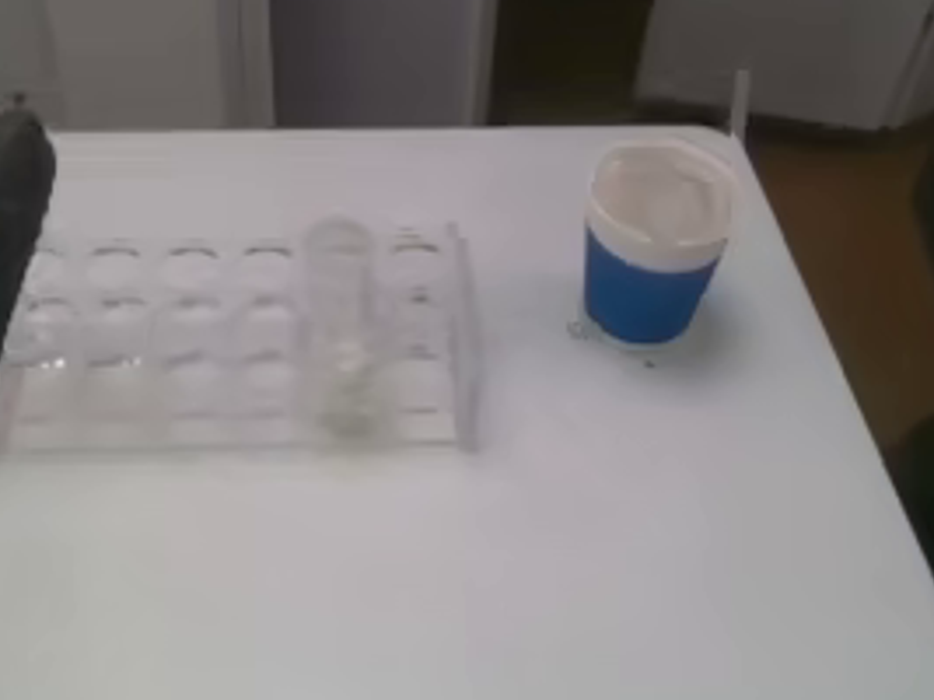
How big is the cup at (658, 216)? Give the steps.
True size ≈ 10.6 cm
Opposite edges: (644, 346), (667, 140)
Apparent size = √((667 - 644)² + (346 - 140)²) = 207 px
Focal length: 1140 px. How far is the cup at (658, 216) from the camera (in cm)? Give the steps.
Depth = focal length · true size / apparent size = 1140 · 10.6 / 207 = 58.4 cm
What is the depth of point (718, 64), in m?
1.768
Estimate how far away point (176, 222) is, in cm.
66.6
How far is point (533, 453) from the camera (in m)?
0.550
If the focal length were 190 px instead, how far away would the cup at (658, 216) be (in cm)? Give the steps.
Depth = focal length · true size / apparent size = 190 · 10.6 / 207 = 9.7 cm
